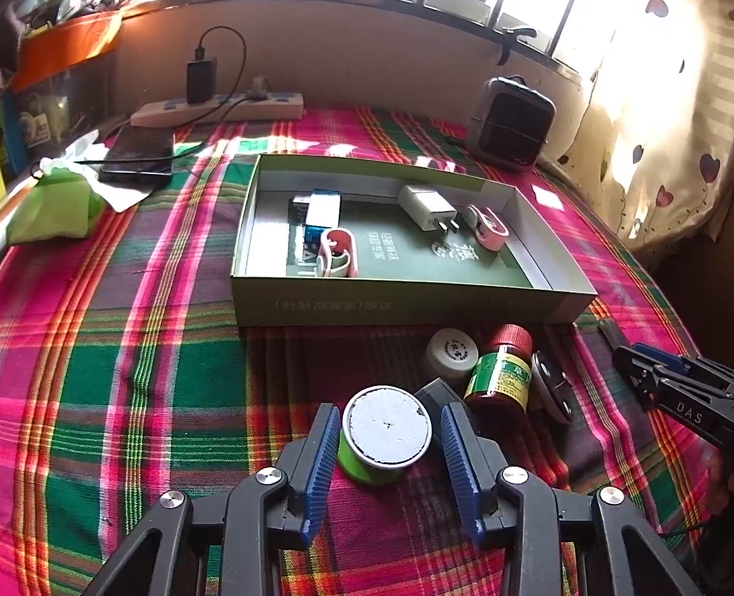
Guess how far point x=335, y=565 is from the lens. 9.9 cm
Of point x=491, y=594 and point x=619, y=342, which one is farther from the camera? point x=619, y=342
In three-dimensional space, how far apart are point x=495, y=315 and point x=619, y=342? 13.6 cm
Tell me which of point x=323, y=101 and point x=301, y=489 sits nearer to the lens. point x=301, y=489
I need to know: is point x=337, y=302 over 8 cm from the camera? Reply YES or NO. YES
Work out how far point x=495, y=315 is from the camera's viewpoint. 19.8 cm
